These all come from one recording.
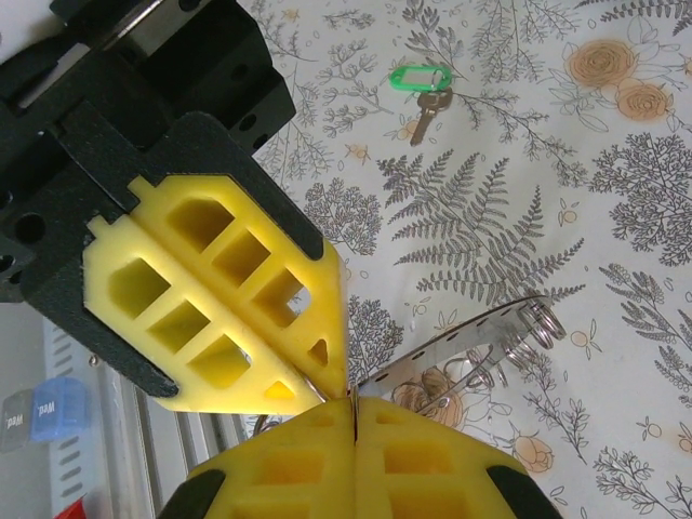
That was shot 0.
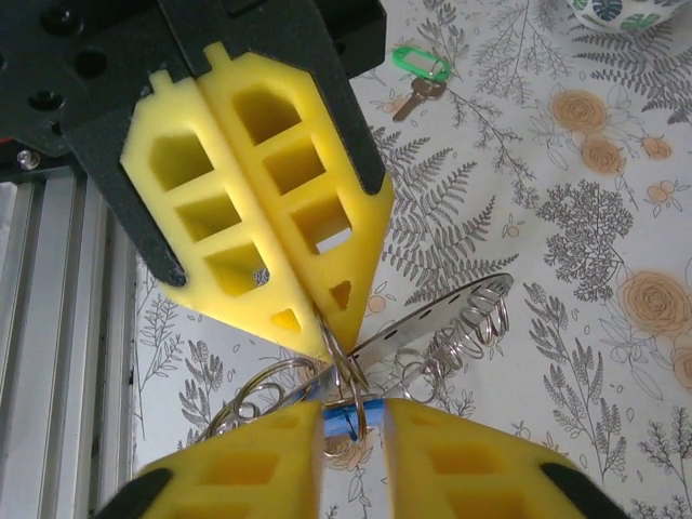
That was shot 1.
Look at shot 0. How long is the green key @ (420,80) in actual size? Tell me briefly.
Physically, the green key @ (420,80) is about 5.0 cm in length.
